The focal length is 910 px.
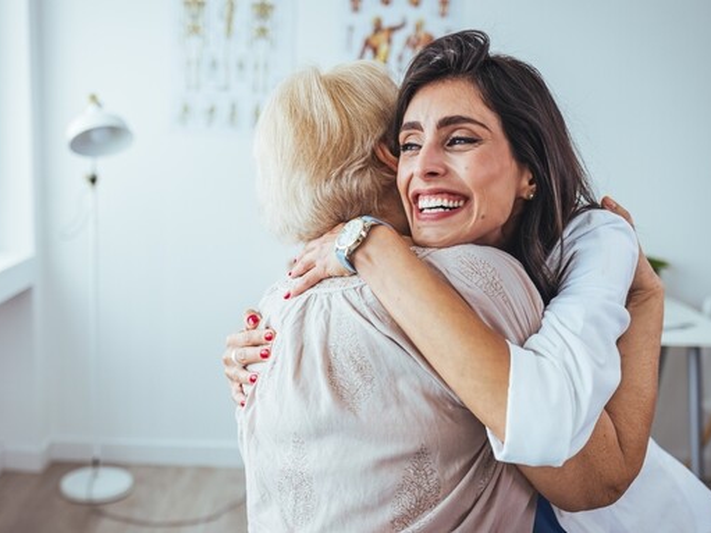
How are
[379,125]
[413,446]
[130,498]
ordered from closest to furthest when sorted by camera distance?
1. [413,446]
2. [379,125]
3. [130,498]

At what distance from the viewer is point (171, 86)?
3759 mm

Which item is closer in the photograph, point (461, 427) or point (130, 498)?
point (461, 427)

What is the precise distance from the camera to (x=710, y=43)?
3.72 m

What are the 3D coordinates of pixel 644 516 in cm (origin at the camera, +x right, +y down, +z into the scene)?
(45, 39, 139)

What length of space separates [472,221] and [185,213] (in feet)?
8.94

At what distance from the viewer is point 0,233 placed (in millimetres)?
3744

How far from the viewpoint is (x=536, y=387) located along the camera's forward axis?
3.37 feet

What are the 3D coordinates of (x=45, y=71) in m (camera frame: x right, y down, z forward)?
(-1.27, -0.80, 3.77)

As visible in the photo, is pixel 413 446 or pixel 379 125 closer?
pixel 413 446

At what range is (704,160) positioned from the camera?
3.80 metres

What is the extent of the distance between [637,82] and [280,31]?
1.50m

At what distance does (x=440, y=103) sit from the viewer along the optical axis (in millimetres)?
1255

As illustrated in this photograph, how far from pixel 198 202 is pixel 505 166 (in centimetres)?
270

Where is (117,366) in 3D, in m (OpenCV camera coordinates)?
(-1.02, 0.43, 3.94)

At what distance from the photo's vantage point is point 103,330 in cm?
393

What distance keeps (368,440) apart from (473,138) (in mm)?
440

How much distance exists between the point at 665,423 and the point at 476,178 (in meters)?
3.12

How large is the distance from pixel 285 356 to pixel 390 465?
0.62 ft

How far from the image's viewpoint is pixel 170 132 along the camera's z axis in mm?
3786

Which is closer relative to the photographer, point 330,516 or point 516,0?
point 330,516

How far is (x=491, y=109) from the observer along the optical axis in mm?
1245

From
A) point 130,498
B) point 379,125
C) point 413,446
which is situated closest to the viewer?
point 413,446
